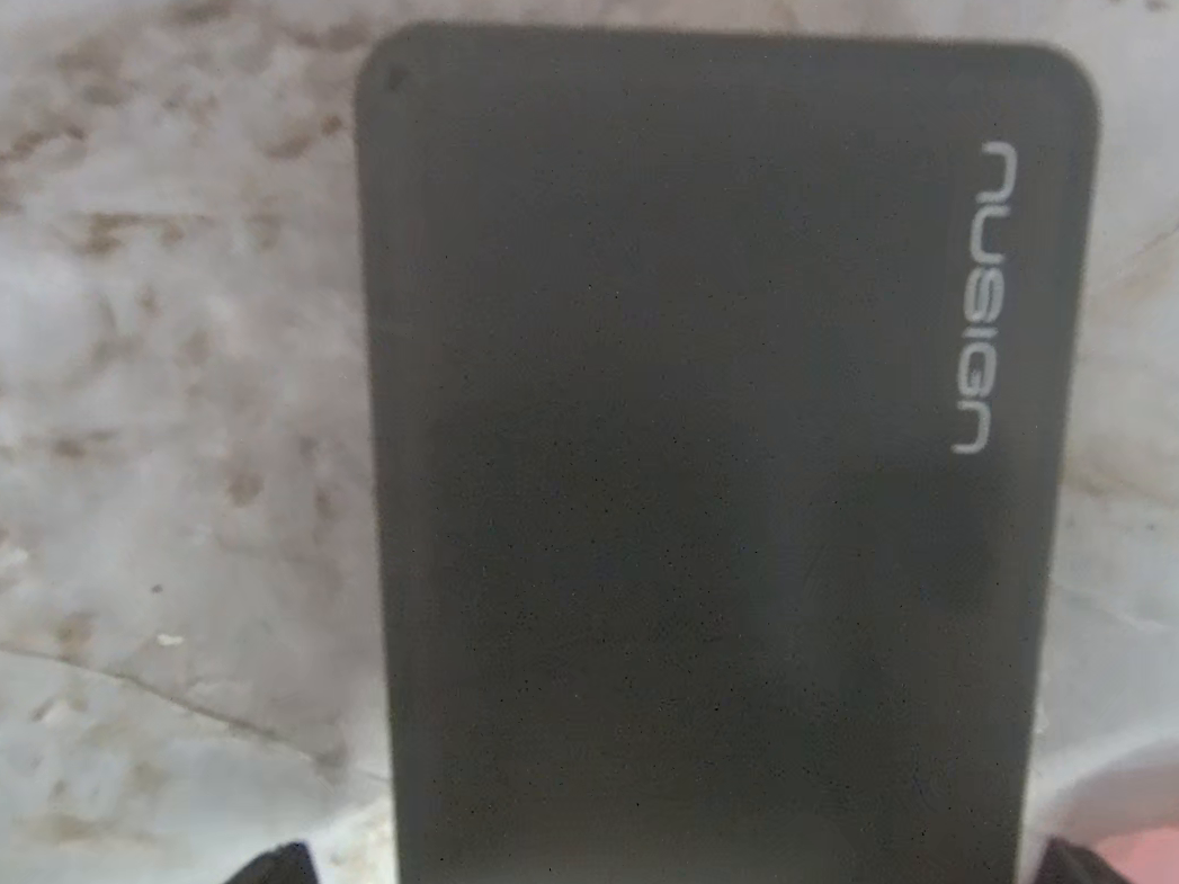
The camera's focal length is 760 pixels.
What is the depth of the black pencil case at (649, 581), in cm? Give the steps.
Real size: about 6.7 cm
Opposite edges: (381, 581), (1045, 581)
Apparent size = 1045 - 381 = 664 px
Distance = focal length * real size / apparent size = 760 * 6.7 / 664 = 7.7 cm
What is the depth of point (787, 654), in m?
0.078
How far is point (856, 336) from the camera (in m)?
0.072
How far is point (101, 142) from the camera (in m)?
0.089
